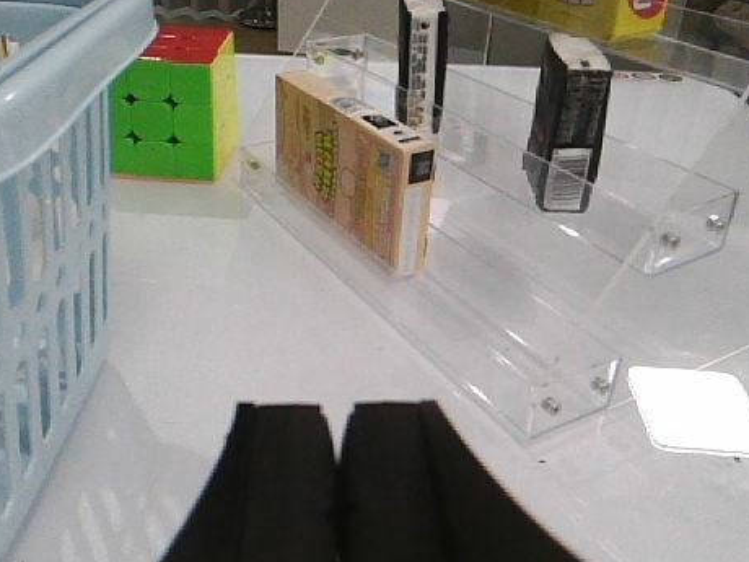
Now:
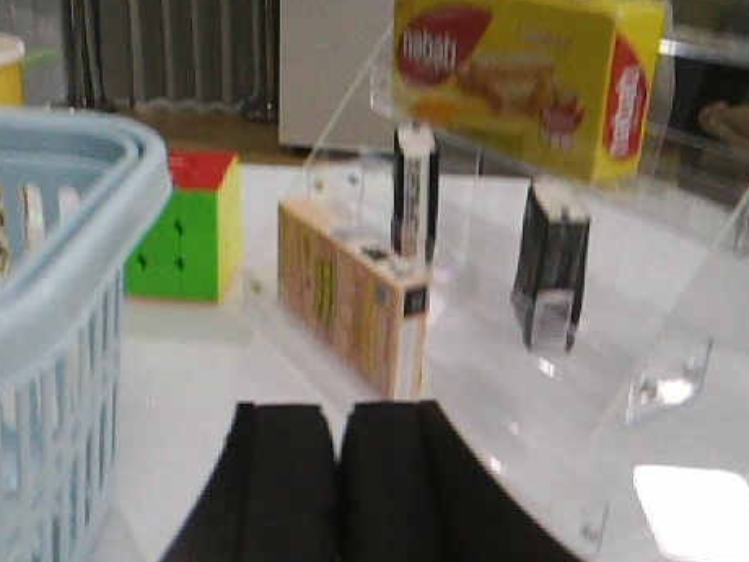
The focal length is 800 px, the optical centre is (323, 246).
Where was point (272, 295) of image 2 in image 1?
[271, 171]
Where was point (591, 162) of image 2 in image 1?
[613, 18]
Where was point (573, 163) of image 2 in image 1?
[593, 21]
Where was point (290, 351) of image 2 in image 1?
[290, 228]
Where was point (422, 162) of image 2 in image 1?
[430, 23]
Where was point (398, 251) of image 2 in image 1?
[402, 121]
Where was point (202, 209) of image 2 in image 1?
[196, 82]
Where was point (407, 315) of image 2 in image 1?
[413, 180]
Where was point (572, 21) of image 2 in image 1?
out of view
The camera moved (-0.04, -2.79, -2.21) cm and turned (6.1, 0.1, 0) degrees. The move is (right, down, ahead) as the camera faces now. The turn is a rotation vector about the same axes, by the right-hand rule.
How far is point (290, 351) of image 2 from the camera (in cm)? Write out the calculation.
In image 1: (290, 228)
Lens distortion: small
Corrected for the turn = (290, 228) rotated by (-6.1, -0.1, 0) degrees = (288, 313)
Shift in y = 313 - 351 = -38 px
Pixels from centre = 313 - 246 = 67 px
Depth = (focal length × move down - pixels from centre × move ahead) / shift = (800 × (-2.79) - 67 × (-2.21)) / (-38) = (-2232 - (-148.07)) / (-38) = -2083.93 / (-38) = 54.8 cm
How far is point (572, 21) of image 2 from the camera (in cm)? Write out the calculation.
In image 1: out of view, so can't triangulate
Depth by eye ≈ 43.3 cm
